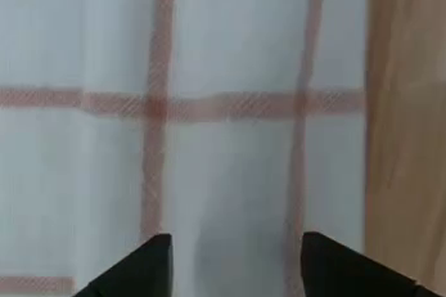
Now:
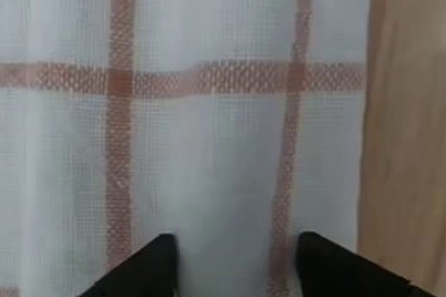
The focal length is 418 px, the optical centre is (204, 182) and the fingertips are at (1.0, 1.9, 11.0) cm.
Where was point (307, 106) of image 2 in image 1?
[312, 127]
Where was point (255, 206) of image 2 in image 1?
[267, 214]
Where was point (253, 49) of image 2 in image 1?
[265, 81]
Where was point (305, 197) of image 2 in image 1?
[312, 205]
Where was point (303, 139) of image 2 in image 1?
[310, 157]
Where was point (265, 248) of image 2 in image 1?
[276, 249]
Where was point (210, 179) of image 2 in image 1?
[228, 189]
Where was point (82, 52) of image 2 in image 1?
[125, 81]
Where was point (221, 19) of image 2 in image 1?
[240, 57]
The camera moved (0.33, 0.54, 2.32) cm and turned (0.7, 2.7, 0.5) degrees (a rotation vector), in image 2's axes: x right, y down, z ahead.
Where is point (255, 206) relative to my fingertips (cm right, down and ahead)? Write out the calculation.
Match in image 1: (267, 214)
Lens distortion: small
Without the rotation = (267, 214) rotated by (-0.7, -2.7, -0.5) degrees = (247, 218)
Parallax in y = 218 - 206 = 12 px
Pixels from centre = 218 - 182 = 36 px
Depth = (focal length * move down - pixels from centre * move ahead) / parallax = (418 * 0.54 - 36 * 2.32) / 12 = (225.72 - 83.52) / 12 = 142.2 / 12 = 11.8 cm
Right of the camera = (x - centre x) * depth / focal length = (255 - 204) * 11.8 / 418 = 1.4 cm
Down from the camera = (y - centre y) * depth / focal length = (206 - 182) * 11.8 / 418 = 0.7 cm
From the fingertips = (right, down, depth) - fingertips = (1.4, 0.7, 11.8) - (1.0, 1.9, 11.0) = (0.4, -1.2, 0.8) cm
Would the fingertips close on that exact spot? maybe
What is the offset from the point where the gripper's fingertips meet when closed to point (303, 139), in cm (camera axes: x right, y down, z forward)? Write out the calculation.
Match in image 1: (310, 157)
Lens distortion: small
Without the rotation = (310, 157) rotated by (-0.7, -2.7, -0.5) degrees = (289, 162)
Parallax in y = 162 - 139 = 23 px
Pixels from centre = 162 - 182 = -20 px
Depth = (focal length * move down - pixels from centre * move ahead) / parallax = (418 * 0.54 - (-20) * 2.32) / 23 = (225.72 - (-46.4)) / 23 = 272.12 / 23 = 11.8 cm
Right of the camera = (x - centre x) * depth / focal length = (303 - 204) * 11.8 / 418 = 2.8 cm
Down from the camera = (y - centre y) * depth / focal length = (139 - 182) * 11.8 / 418 = -1.2 cm
From the fingertips = (right, down, depth) - fingertips = (2.8, -1.2, 11.8) - (1.0, 1.9, 11.0) = (1.8, -3.1, 0.8) cm
Would the fingertips close on that exact spot? no
